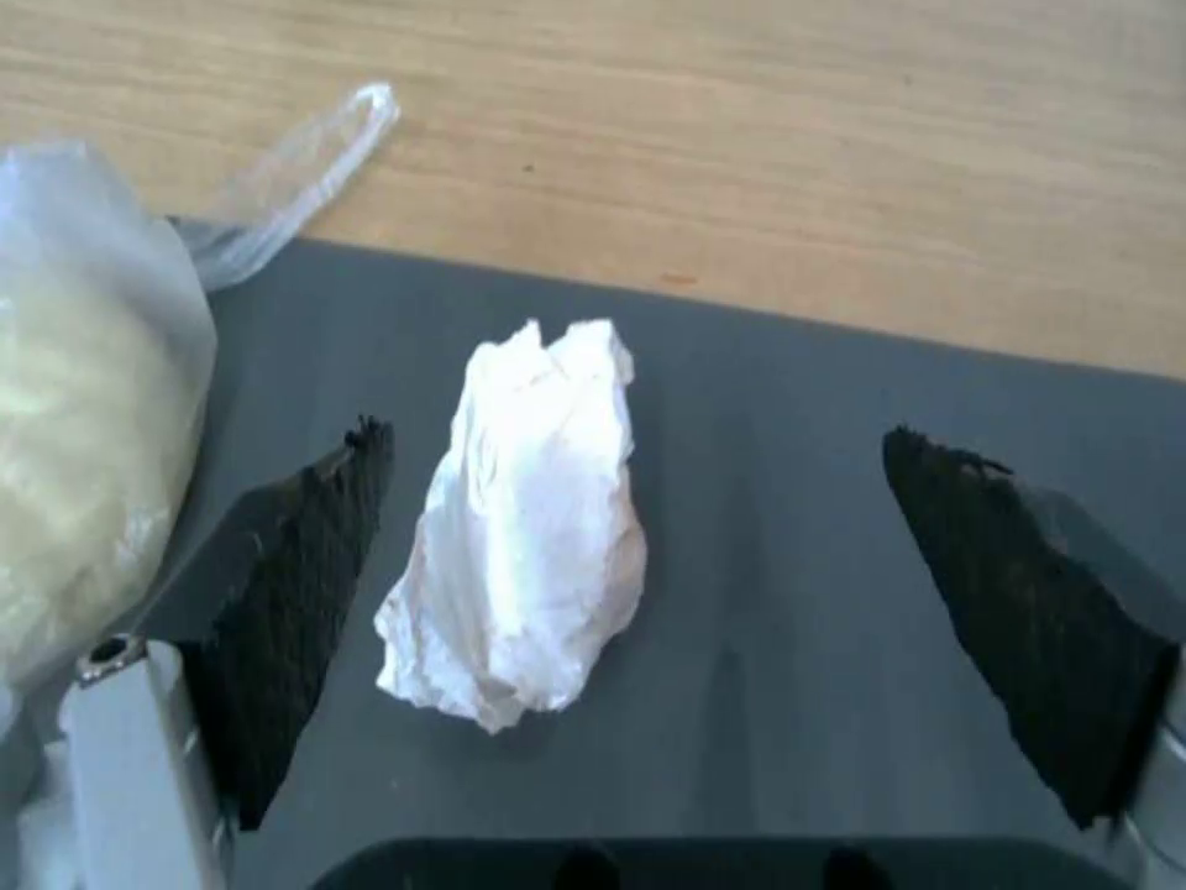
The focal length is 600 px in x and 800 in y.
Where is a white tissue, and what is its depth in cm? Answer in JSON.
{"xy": [520, 579], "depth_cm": 13.0}
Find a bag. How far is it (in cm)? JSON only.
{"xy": [109, 338], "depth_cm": 12.9}
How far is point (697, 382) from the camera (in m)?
0.20
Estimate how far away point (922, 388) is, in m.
0.21
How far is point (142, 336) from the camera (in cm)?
13.7
